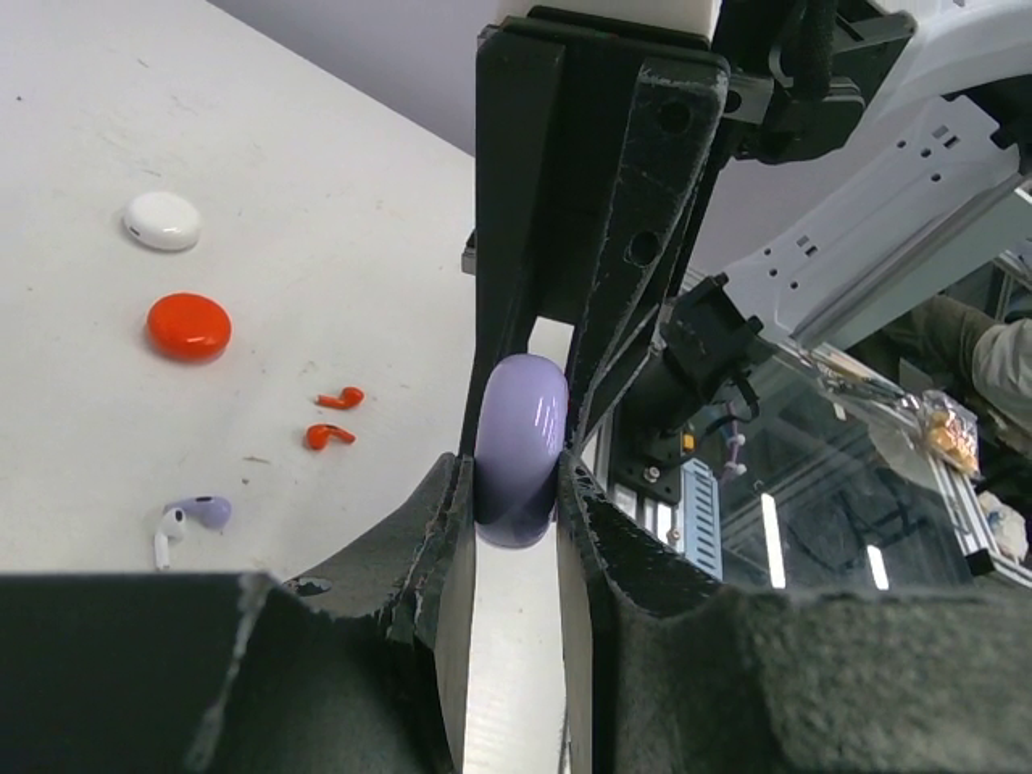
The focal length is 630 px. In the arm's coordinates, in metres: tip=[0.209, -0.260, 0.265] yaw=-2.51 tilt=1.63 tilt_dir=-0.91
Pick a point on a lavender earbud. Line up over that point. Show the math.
Lavender earbud: pixel (521, 428)
Where the gripper would land: (517, 469)
Error right in the picture ≈ -0.005 m
Error up in the picture ≈ 0.001 m
Picture right, in the arm's axes = (cos(yaw), sin(yaw)) = (cos(-2.51), sin(-2.51)) = (-0.807, -0.590)
Picture up, in the arm's axes = (-sin(yaw), cos(yaw)) = (0.590, -0.807)
Move = error right * picture right + error up * picture up = -0.005 * (-0.807, -0.590) + 0.001 * (0.590, -0.807) = (0.005, 0.002) m
Target = tip + move = (0.209, -0.260) + (0.005, 0.002) = (0.214, -0.258) m
Length of the move = sqrt(0.005^2 + 0.002^2) = 0.005 m
Lined up before moving (within 0.02 m)? 0.005 < 0.02, so yes
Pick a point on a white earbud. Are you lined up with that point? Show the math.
White earbud: pixel (170, 532)
Where the gripper would land: (517, 469)
Error right in the picture ≈ -0.092 m
Error up in the picture ≈ 0.085 m, after correcting for the viewing angle (in raw pixels, the point is below the landing spot)
Picture right, in the arm's axes = (cos(yaw), sin(yaw)) = (cos(-2.51), sin(-2.51)) = (-0.807, -0.590)
Picture up, in the arm's axes = (-sin(yaw), cos(yaw)) = (0.590, -0.807)
Move = error right * picture right + error up * picture up = -0.092 * (-0.807, -0.590) + 0.085 * (0.590, -0.807) = (0.124, -0.014) m
Target = tip + move = (0.209, -0.260) + (0.124, -0.014) = (0.333, -0.274) m
Length of the move = sqrt(0.124^2 + (-0.014)^2) = 0.125 m
Lined up (within 0.02 m)? 0.125 >= 0.02, so no
